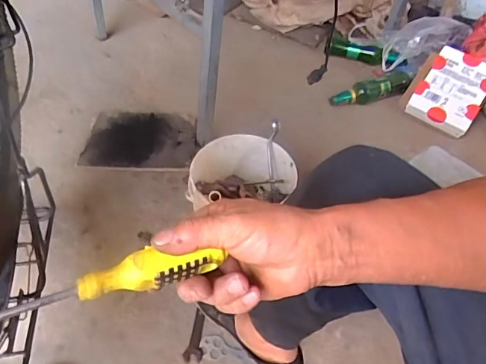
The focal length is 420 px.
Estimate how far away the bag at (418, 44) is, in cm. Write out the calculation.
Opposite edges: (380, 63), (471, 28)
True span ~ 29.1 cm
Apparent span = sqrt((471 - 380)**2 + (63 - 28)**2) = 97 px
Depth = focal length * true span / apparent span = 420 * 29.1 / 97 = 126.0 cm
